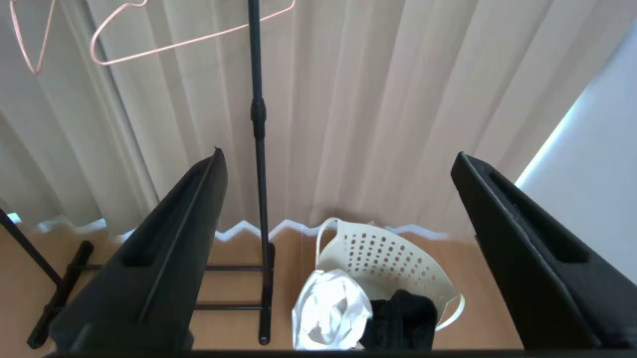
Please report the distance between the lens and point (313,235).
(A) 1.496 metres
(B) 2.440 metres
-> (A) 1.496 metres
What's the camera depth reading for point (171,179)?
(A) 5.644 metres
(B) 0.554 metres
(C) 2.603 metres
(D) 1.201 metres
-> (D) 1.201 metres
What's the depth of point (322,270) in this frame?
(A) 1.489 metres
(B) 0.974 metres
-> (B) 0.974 metres
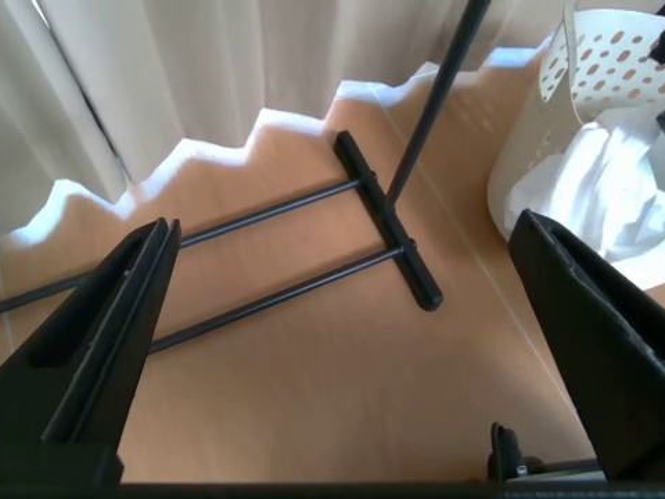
Please report the distance between the lens and point (467,315).
(A) 3.428 metres
(B) 6.927 metres
(C) 1.697 metres
(D) 0.840 metres
-> (D) 0.840 metres
What's the camera depth reading for point (331,215)?
(A) 1.904 metres
(B) 0.905 metres
(C) 0.430 metres
-> (B) 0.905 metres
What's the depth of point (35,204) in this frame?
(A) 1.532 metres
(B) 0.806 metres
-> (B) 0.806 metres
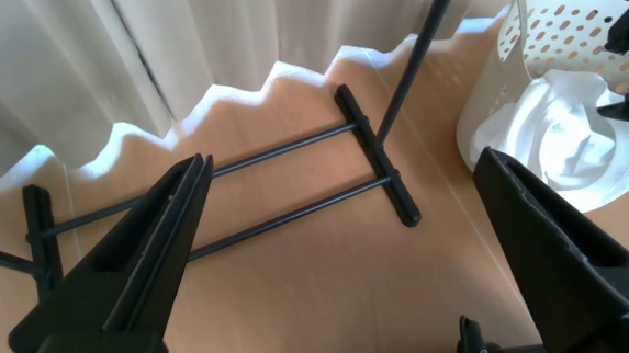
Please report the distance between the lens and point (337,203).
(A) 0.843 metres
(B) 0.415 metres
(C) 0.591 metres
-> (A) 0.843 metres
What's the camera depth reading for point (580,18)?
(A) 1.509 metres
(B) 0.769 metres
-> (B) 0.769 metres
What's the depth of point (15,292) in this frame?
(A) 0.720 metres
(B) 0.384 metres
-> (A) 0.720 metres
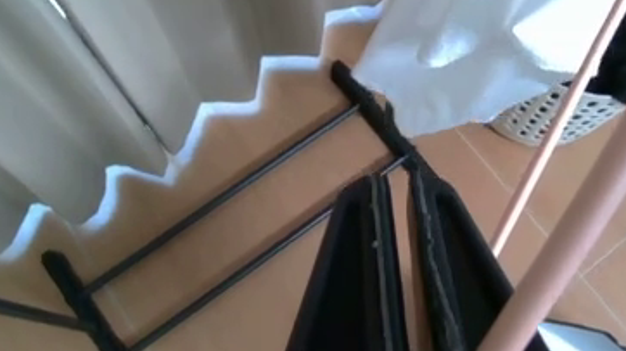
Please report the distance between the lens and point (0,310).
(A) 0.823 metres
(B) 0.413 metres
-> (A) 0.823 metres
What's the camera depth reading for point (108,274)?
(A) 1.220 metres
(B) 2.435 metres
-> (A) 1.220 metres
What's the depth of point (618,303) in this frame?
(A) 2.704 metres
(B) 1.143 metres
(C) 0.743 metres
(D) 1.758 metres
-> (B) 1.143 metres
